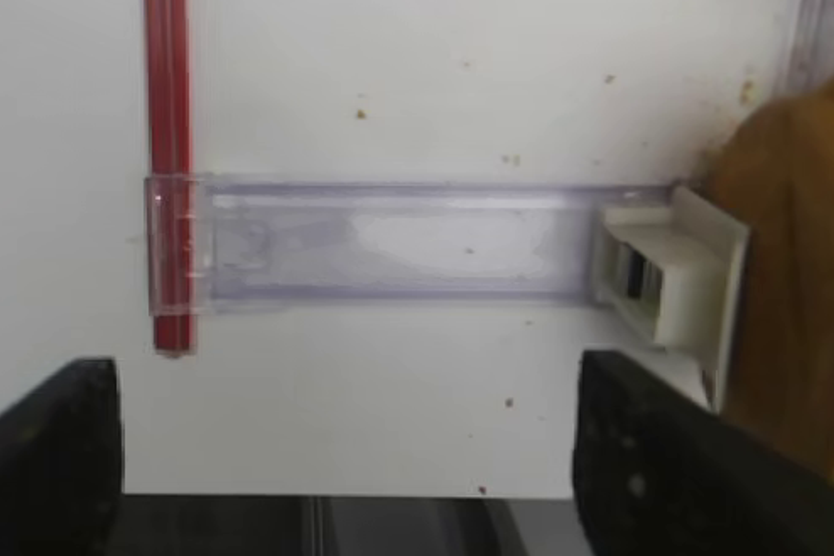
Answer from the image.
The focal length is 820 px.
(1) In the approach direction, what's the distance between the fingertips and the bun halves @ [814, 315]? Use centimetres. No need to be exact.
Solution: around 4 centimetres
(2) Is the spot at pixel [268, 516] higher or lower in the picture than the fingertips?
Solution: lower
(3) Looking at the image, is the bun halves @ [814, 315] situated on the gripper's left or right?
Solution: right
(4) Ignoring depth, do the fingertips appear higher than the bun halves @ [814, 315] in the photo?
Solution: no
